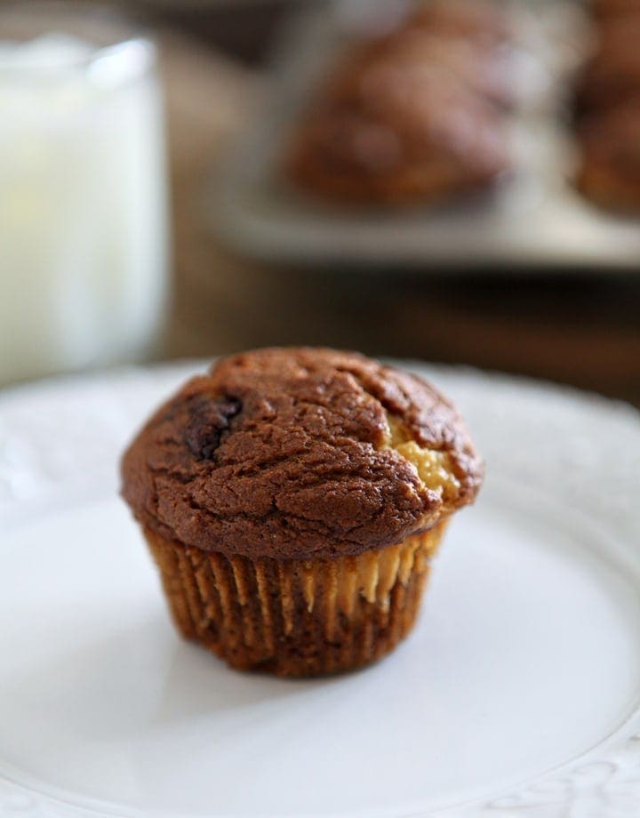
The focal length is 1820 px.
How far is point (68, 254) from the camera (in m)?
0.495
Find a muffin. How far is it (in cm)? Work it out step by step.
Position in the image: (298, 506)
Edges: (167, 597), (447, 402)
Size in pixels = √((447 - 167)² + (597 - 402)²) = 341 px
Real size ≈ 6.6 cm
Depth = focal length × real size / size in pixels = 1820 × 6.6 / 341 = 35.2 cm
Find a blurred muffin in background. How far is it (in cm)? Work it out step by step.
Position in the image: (400, 140)
Edges: (288, 156), (503, 128)
Size in pixels = √((503 - 288)² + (156 - 128)²) = 217 px
Real size ≈ 7.1 cm
Depth = focal length × real size / size in pixels = 1820 × 7.1 / 217 = 59.5 cm
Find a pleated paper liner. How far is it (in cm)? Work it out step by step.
Position in the image: (297, 603)
Edges: (169, 603), (420, 603)
Size in pixels = 420 - 169 = 251 px
Real size ≈ 4.9 cm
Depth = focal length × real size / size in pixels = 1820 × 4.9 / 251 = 35.5 cm
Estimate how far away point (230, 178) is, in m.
0.602
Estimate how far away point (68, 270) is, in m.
0.497
